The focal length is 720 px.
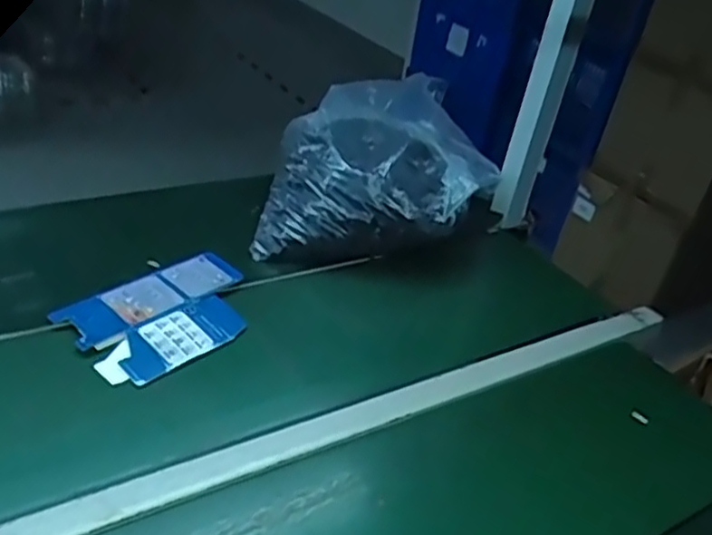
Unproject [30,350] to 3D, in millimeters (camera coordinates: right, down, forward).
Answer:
(-351, 89, 774)

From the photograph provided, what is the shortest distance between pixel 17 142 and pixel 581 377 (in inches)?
80.77

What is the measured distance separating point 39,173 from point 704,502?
7.317 ft

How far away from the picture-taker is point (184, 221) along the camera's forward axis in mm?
1039

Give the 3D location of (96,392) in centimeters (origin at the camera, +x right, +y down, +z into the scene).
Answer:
(-27.6, 13.2, 76.3)

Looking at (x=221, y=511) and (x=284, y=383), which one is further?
(x=284, y=383)

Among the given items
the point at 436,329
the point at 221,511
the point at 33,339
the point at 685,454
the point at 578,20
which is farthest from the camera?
the point at 436,329

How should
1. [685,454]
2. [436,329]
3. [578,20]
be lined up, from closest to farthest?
1. [685,454]
2. [578,20]
3. [436,329]

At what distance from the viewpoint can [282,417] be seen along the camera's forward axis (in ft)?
2.625

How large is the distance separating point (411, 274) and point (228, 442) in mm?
415

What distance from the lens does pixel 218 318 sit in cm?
87.7

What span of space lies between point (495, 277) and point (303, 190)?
36.3 cm

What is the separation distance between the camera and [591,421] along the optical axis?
892mm

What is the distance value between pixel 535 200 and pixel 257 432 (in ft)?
5.424

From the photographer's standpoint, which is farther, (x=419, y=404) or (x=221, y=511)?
(x=419, y=404)

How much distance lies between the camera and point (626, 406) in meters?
0.888

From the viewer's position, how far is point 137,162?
8.716 ft

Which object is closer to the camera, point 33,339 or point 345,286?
point 33,339

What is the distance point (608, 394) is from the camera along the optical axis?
0.895m

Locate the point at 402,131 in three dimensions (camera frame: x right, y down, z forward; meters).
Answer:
(0.069, -0.200, 1.058)

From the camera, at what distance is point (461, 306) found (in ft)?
3.661

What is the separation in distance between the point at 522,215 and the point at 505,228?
3.6 centimetres

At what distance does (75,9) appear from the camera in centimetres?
251.4
